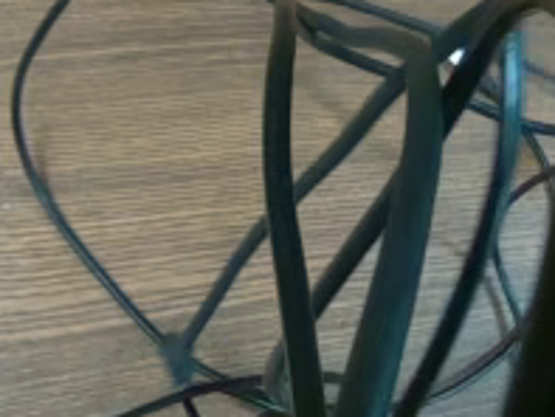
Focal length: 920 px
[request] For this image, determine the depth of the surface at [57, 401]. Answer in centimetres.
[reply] roughly 34.0 centimetres
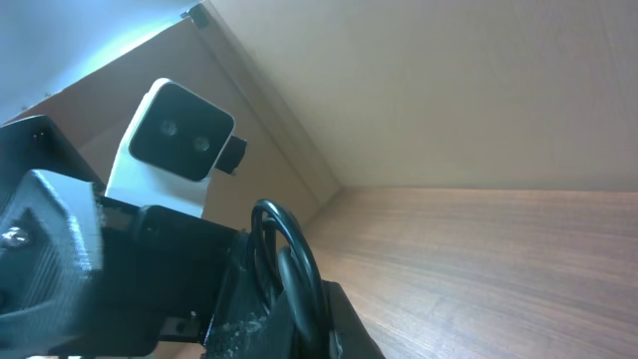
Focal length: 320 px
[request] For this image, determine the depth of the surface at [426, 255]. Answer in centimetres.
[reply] roughly 65.7 centimetres
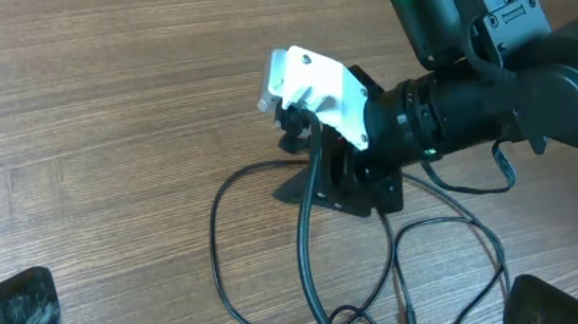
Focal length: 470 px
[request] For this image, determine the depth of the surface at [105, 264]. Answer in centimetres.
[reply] roughly 36.4 centimetres
